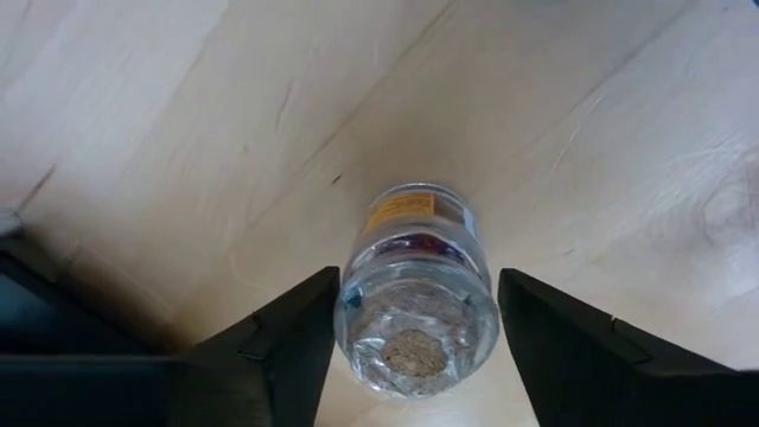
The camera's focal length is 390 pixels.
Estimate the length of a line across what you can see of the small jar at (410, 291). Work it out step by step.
Actual size ≈ 3.9 cm
Opposite edges: (335, 311), (487, 271)
Size in the image = √((487 − 335)² + (311 − 271)²) = 157 px
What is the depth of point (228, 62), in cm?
11.8
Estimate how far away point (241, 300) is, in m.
0.156
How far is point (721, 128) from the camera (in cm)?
11.1
